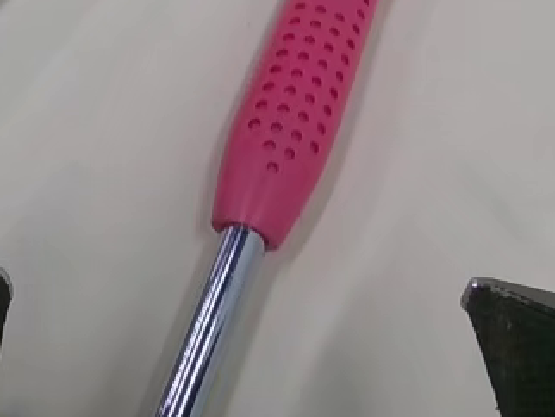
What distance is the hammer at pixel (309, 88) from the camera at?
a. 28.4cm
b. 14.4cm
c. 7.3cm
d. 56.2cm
b
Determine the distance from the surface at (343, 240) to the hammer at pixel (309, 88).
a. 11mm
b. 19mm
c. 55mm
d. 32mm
d
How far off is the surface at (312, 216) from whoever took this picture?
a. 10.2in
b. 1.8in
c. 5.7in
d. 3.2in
c
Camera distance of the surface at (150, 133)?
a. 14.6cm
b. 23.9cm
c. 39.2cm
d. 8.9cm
a
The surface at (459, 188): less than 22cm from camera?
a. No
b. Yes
b
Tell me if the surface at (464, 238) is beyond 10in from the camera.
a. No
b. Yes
a
